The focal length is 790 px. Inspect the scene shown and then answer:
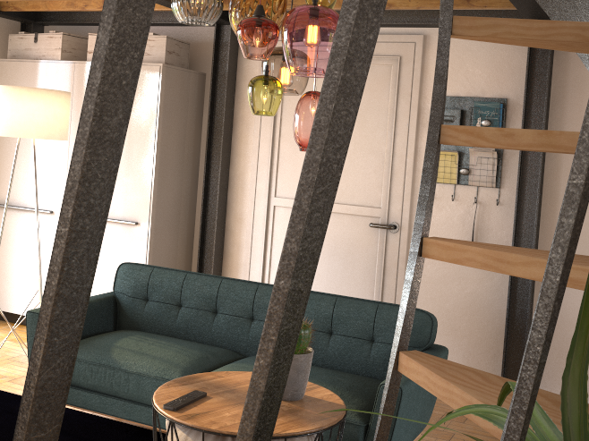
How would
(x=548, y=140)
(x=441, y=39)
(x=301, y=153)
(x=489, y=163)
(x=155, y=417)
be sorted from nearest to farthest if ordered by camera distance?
(x=548, y=140) < (x=441, y=39) < (x=155, y=417) < (x=489, y=163) < (x=301, y=153)

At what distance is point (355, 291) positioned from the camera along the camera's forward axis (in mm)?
5447

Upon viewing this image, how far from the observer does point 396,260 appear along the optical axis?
17.4 feet

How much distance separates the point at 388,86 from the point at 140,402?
267 cm

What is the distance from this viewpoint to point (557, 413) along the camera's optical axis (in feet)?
4.19

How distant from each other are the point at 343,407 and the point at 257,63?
3.41 m

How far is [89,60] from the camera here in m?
5.65

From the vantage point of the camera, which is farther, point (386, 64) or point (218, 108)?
point (218, 108)

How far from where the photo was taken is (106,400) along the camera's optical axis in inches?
151

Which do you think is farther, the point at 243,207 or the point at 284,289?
the point at 243,207

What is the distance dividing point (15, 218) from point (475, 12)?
3.63 meters

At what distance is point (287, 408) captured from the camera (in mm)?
2763

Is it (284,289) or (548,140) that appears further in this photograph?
(548,140)

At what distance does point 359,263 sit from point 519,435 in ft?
15.8

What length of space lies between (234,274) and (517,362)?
208cm

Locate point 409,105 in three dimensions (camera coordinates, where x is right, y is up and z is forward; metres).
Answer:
(0.76, 0.76, 5.19)

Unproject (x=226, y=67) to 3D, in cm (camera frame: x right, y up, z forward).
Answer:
(-49, 110, 563)

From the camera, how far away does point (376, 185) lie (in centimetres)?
535

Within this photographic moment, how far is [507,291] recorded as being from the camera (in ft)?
16.5

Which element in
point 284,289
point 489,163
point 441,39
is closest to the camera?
point 284,289

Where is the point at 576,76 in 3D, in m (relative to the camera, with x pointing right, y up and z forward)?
(1.72, 0.88, 4.78)

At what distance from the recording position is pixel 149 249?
5.47 metres

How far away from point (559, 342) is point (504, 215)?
836 millimetres
